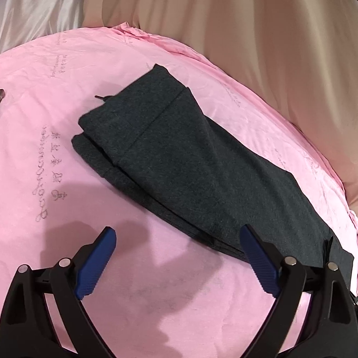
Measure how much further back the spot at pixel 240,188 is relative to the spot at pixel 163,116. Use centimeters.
The range offset of the spot at pixel 240,188 beyond the spot at pixel 163,116 is 3.2 cm.
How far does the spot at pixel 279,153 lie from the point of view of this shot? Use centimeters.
The spot at pixel 279,153 lies at roughly 34.4 cm from the camera.
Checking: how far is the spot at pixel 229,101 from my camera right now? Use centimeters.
The z-distance from the camera to the spot at pixel 229,101 is 37.2 cm.
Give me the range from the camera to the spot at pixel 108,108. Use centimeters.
Relative to the camera, the spot at pixel 108,108 sits at a depth of 14.0 cm.
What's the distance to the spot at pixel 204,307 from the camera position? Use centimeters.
The spot at pixel 204,307 appears at a camera distance of 11.8 cm.
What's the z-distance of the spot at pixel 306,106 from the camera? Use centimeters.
By my estimate, the spot at pixel 306,106 is 35.1 cm from the camera.
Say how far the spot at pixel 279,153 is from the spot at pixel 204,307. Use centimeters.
The real-world distance between the spot at pixel 279,153 and the spot at pixel 204,307 is approximately 35.5 cm.
